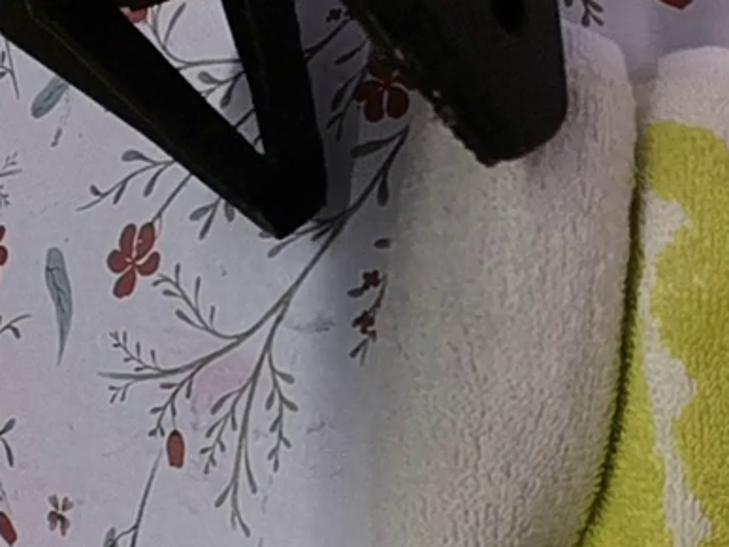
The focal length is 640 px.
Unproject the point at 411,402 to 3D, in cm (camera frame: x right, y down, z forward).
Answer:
(0.7, 1.9, 9.2)

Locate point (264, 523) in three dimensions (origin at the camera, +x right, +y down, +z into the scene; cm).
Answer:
(-2.2, 5.2, 12.6)

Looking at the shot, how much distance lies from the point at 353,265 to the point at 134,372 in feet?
0.199

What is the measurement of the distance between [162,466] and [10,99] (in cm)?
13.8

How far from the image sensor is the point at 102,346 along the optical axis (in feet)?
0.499

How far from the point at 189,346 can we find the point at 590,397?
8.9cm

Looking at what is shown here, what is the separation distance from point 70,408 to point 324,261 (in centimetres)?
8.0

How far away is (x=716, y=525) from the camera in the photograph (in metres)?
0.086

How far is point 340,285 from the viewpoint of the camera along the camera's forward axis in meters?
0.131

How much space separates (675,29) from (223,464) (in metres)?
0.133

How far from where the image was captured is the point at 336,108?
14.1cm

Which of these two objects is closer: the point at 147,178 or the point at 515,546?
the point at 515,546

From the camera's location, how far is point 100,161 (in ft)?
0.546

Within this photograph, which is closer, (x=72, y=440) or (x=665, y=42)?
(x=665, y=42)

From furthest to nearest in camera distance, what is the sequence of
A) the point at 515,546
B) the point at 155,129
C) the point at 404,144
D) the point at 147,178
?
the point at 147,178 > the point at 404,144 > the point at 155,129 > the point at 515,546

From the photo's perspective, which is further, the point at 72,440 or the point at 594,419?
the point at 72,440

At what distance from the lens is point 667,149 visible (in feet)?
0.328

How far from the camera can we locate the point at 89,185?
16.6 centimetres

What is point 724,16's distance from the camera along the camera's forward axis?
0.113m

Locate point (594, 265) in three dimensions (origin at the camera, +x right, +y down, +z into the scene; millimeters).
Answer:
(35, -1, 93)

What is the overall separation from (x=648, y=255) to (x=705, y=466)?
36 millimetres

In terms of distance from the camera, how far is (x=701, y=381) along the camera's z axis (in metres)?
0.092

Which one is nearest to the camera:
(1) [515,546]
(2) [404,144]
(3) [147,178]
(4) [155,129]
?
(1) [515,546]
